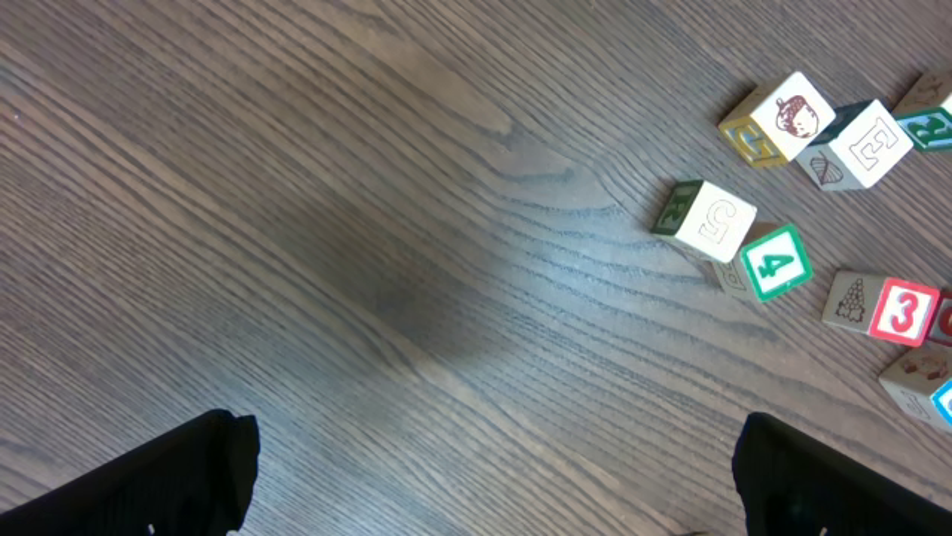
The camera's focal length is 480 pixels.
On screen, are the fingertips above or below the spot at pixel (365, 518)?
above
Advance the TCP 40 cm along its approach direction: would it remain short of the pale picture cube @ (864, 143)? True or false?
false
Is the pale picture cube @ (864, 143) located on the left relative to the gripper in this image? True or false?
false
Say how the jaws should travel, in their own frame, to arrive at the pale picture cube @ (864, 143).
right: 18.3 cm, up: 2.6 cm and forward: 15.8 cm
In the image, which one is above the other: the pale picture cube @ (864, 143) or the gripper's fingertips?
the pale picture cube @ (864, 143)
